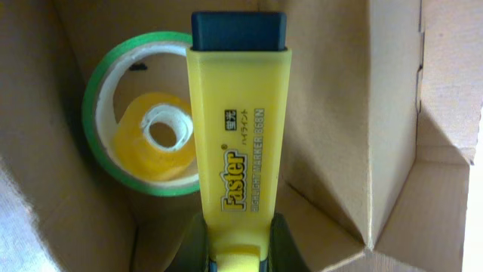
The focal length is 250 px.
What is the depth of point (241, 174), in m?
0.069
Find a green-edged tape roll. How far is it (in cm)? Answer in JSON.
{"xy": [156, 42], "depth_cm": 12.3}
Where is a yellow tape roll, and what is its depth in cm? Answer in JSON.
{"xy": [155, 162], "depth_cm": 14.8}
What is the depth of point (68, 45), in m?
0.151
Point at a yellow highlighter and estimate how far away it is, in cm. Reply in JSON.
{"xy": [238, 56], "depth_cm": 5.5}
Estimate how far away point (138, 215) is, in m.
0.191
